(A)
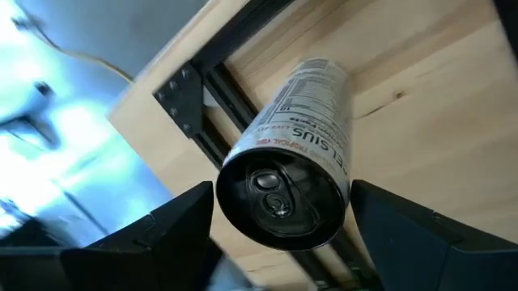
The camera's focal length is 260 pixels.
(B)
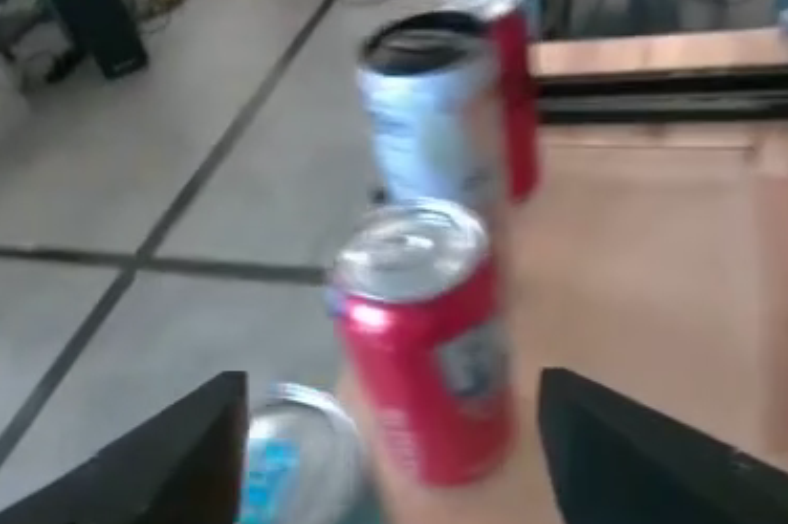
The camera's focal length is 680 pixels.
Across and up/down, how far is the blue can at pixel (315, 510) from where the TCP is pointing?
left by 1.6 cm, down by 5.3 cm
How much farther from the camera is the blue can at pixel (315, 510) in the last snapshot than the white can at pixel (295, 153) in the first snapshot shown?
7.5 cm
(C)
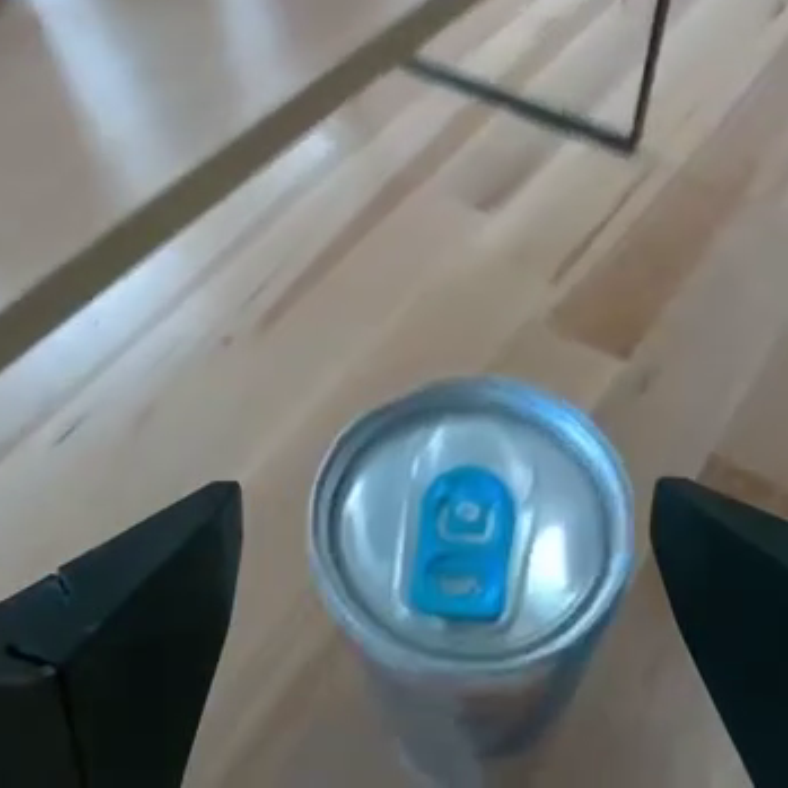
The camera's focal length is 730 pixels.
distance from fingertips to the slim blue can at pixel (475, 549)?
~0.6 cm
